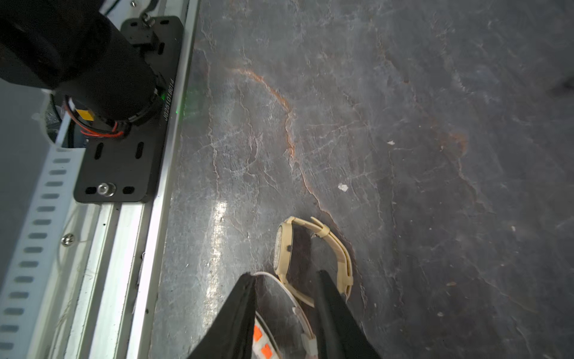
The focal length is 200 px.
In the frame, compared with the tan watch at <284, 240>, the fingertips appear lower.
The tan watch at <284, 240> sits 4 cm from the gripper's fingertips.
